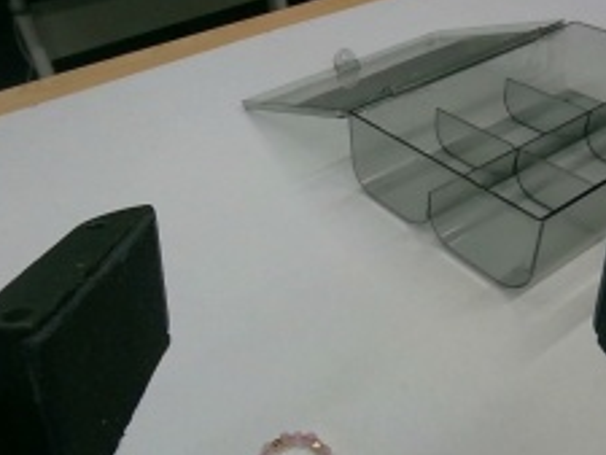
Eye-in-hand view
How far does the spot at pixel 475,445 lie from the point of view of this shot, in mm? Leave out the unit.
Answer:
196
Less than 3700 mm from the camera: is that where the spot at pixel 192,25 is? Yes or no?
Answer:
Yes
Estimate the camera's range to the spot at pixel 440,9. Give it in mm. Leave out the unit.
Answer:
549
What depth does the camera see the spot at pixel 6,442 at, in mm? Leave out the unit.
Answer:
71
